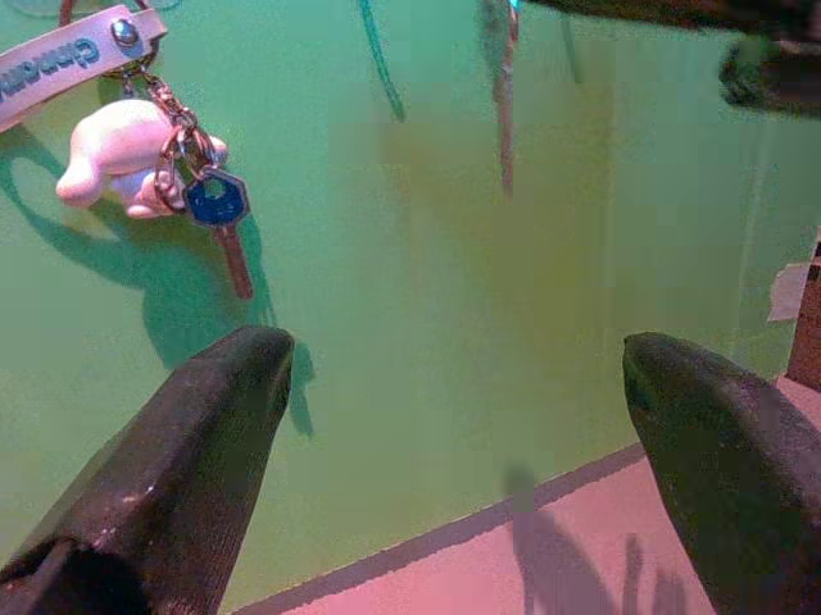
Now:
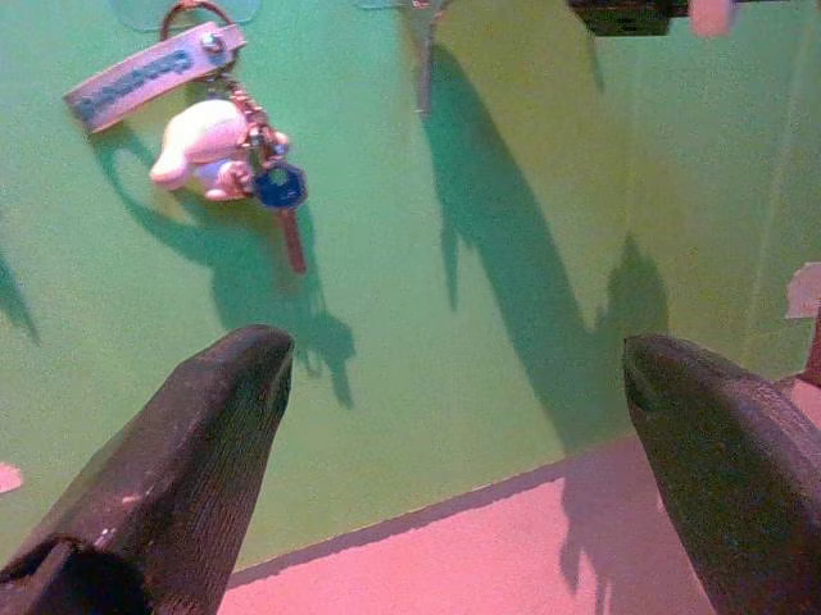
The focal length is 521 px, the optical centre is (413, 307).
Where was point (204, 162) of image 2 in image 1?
[122, 173]
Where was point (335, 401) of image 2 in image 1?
[294, 431]
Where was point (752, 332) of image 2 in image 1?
[736, 337]
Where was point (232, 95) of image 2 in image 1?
[154, 94]
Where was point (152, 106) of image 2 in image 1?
[53, 107]
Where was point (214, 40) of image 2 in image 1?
[127, 27]
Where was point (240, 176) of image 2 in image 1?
[167, 189]
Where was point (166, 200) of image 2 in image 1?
[80, 216]
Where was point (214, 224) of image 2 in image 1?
[141, 243]
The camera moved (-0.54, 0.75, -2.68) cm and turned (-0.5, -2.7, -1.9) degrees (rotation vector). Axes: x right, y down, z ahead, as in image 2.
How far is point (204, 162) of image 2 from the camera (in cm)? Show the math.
In image 1: (122, 173)
Lens distortion: small
With the camera's turn undone = (122, 173) rotated by (0.5, 2.7, 1.9) degrees = (157, 163)
Shift in x = 157 − 204 = -47 px
Pixels from centre = 157 − 413 = -256 px
Depth = (focal length × move right − pixels from centre × move ahead) / shift = (521 × (-0.54) − (-256) × (-2.68)) / (-47) = (-281.34 − 686.08) / (-47) = -967.42 / (-47) = 20.6 cm
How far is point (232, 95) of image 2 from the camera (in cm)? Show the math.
In image 1: (154, 94)
Lens distortion: small
With the camera's turn undone = (154, 94) rotated by (0.5, 2.7, 1.9) degrees = (190, 85)
Shift in x = 190 − 232 = -42 px
Pixels from centre = 190 − 413 = -223 px
Depth = (focal length × move right − pixels from centre × move ahead) / shift = (521 × (-0.54) − (-223) × (-2.68)) / (-42) = (-281.34 − 597.64) / (-42) = -878.98 / (-42) = 20.9 cm
